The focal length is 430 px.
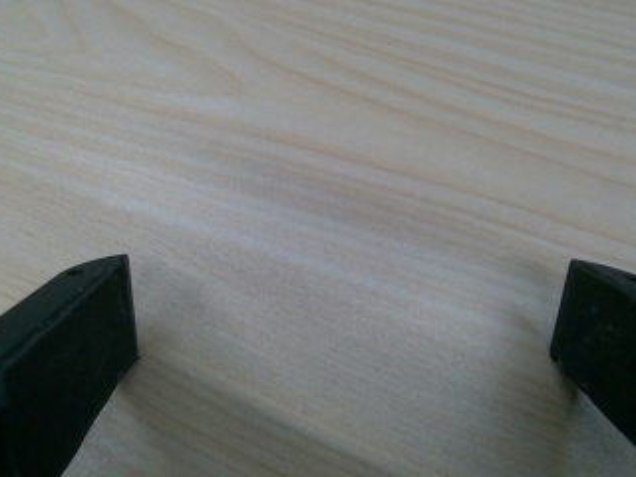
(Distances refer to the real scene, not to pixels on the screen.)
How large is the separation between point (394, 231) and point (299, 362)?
0.042 m

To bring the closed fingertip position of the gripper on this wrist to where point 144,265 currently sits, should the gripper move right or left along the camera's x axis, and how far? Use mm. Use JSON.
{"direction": "left", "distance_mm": 48}

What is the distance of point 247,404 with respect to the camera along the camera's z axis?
9.5 centimetres

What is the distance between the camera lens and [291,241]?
11.2 centimetres

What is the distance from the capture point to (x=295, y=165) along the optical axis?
0.122 metres

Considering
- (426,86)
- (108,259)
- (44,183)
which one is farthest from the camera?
(426,86)

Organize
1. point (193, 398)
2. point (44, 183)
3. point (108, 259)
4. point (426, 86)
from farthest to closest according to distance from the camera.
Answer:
point (426, 86) > point (44, 183) > point (193, 398) > point (108, 259)

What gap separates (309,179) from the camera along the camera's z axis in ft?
0.395

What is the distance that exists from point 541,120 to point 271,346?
10.4 centimetres

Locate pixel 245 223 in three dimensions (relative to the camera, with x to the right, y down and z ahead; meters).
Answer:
(-0.019, -0.004, 0.114)

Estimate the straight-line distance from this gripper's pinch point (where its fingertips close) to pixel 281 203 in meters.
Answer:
0.021

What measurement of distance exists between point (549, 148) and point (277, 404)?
0.104 metres

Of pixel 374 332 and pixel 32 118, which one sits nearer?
pixel 374 332

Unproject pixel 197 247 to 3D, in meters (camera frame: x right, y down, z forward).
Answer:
(-0.031, 0.002, 0.110)

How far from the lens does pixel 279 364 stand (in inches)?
3.90

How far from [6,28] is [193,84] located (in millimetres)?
72

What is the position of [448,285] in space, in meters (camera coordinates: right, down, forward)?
(0.032, 0.012, 0.109)

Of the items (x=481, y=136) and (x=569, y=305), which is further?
(x=481, y=136)

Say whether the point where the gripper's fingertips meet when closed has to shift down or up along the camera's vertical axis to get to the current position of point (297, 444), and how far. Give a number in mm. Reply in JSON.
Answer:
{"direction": "down", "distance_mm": 38}

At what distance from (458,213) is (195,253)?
70mm

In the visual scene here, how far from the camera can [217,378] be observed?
0.319 feet

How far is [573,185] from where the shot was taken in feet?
0.402

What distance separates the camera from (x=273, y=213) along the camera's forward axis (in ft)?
0.378

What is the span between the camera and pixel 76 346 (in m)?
0.061

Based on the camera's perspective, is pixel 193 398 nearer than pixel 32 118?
Yes

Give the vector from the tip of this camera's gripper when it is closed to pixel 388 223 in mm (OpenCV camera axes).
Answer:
(15, -10, 3)

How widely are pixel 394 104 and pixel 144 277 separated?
0.088 m
